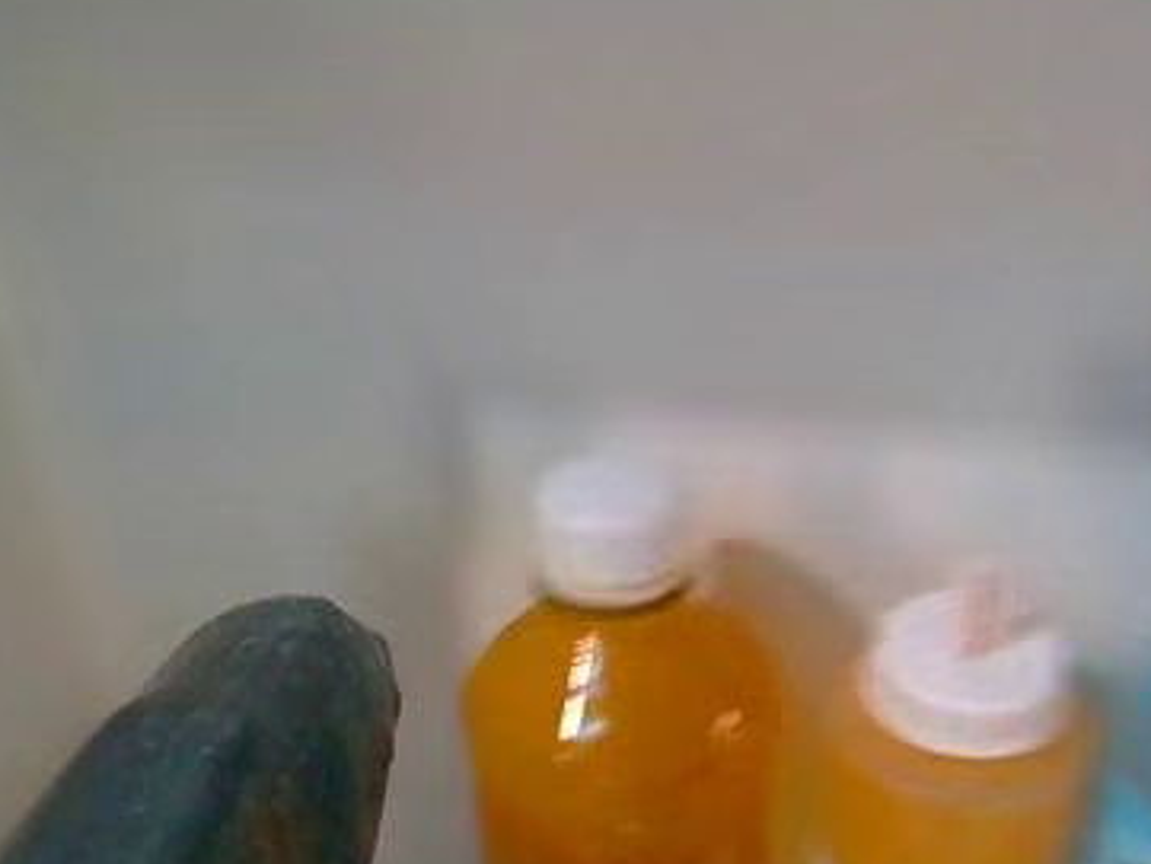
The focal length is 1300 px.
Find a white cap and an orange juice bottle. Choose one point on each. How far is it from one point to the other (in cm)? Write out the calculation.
White cap: at (613, 518), depth ≈ 25.5 cm
Orange juice bottle: at (620, 715), depth ≈ 26.5 cm
Offset across the image ≈ 4.0 cm
Depth offset = 26.5 - 25.5 = 1.0 cm
Straight-line distance = sqrt(offset across the image^2 + depth offset^2) = sqrt(4.0^2 + 1.0^2) = 4.1 cm
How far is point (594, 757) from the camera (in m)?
0.27
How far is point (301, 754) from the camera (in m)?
0.08
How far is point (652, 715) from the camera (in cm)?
26.6
